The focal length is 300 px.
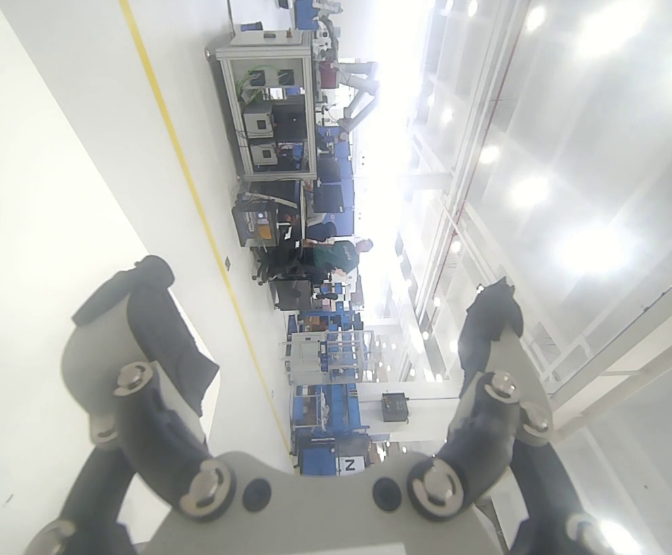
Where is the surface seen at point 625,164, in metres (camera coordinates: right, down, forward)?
(2.614, -1.023, 2.799)

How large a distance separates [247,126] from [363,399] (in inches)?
222.96

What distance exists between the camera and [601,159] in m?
3.011

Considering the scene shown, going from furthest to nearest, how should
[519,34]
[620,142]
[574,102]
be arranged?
[519,34], [574,102], [620,142]

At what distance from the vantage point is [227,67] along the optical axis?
2723mm

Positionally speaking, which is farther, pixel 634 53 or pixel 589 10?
pixel 589 10

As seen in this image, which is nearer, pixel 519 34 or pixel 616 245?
pixel 616 245

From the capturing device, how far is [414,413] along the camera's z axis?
21.121ft

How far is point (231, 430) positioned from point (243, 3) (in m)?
4.810

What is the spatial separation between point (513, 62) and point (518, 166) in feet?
4.552

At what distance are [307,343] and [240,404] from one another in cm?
285.1

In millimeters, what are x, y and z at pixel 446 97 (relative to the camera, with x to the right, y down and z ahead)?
(1996, -3265, 5566)

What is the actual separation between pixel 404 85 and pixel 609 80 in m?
3.566

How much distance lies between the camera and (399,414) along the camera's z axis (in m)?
6.404

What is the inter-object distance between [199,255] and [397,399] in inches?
217.13

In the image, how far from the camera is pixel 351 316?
21.569 feet

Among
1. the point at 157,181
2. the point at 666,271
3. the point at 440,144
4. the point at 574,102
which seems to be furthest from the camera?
the point at 440,144

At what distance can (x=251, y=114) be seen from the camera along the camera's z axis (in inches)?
119.28

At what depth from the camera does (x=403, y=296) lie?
6893 millimetres

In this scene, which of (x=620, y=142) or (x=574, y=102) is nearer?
(x=620, y=142)

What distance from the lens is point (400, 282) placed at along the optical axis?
6849 millimetres

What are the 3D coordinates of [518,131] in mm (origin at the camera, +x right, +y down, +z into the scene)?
(2434, -1951, 4118)

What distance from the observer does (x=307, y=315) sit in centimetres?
650.2
